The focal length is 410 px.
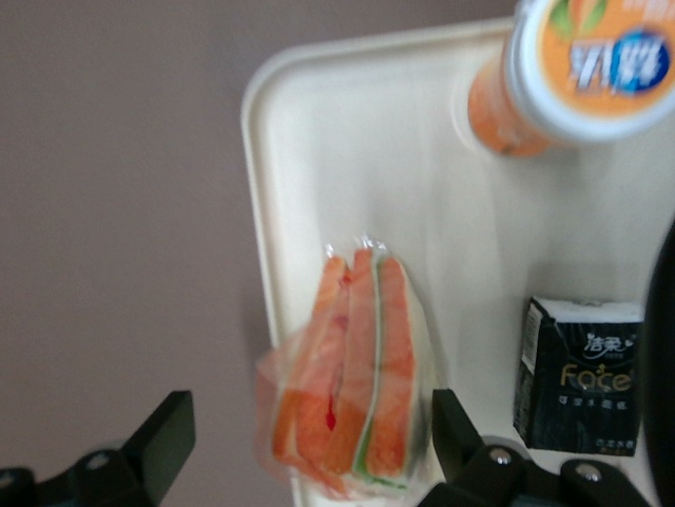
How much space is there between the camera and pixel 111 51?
21.4 cm

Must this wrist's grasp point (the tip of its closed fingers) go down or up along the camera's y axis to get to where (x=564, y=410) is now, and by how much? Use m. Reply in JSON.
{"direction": "down", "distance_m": 0.021}

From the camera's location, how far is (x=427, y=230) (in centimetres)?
21.3

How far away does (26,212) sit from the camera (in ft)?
0.764

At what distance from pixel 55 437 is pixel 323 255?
21.0 cm

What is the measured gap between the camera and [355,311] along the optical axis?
0.575 feet

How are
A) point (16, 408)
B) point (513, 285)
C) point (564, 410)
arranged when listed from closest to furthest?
point (564, 410)
point (513, 285)
point (16, 408)

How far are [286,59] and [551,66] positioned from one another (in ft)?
0.432

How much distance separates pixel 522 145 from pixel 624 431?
0.144m

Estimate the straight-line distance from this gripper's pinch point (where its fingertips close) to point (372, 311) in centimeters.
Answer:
4.1

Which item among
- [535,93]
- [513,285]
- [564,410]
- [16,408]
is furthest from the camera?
[16,408]

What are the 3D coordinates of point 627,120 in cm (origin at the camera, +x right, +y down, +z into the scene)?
(8.6, -4.0, 12.1)

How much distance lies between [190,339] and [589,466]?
0.673 ft

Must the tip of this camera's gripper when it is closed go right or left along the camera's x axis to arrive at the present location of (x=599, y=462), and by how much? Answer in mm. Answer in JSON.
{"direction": "right", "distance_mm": 67}

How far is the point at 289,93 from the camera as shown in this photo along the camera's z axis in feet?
0.680

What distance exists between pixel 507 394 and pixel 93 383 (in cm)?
24.5

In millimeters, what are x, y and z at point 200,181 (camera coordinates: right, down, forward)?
(-77, -40, 221)

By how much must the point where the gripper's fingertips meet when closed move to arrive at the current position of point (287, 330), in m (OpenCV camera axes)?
(-0.021, -0.011, 0.071)

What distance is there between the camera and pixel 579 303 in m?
0.202

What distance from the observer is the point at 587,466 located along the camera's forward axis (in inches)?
3.52

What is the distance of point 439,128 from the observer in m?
0.205

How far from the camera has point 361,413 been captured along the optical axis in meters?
0.139

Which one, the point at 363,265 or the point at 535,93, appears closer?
the point at 535,93

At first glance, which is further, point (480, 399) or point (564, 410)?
point (480, 399)

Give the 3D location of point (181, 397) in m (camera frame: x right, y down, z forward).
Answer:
(-0.053, 0.047, 0.134)

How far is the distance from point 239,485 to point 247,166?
0.632 ft
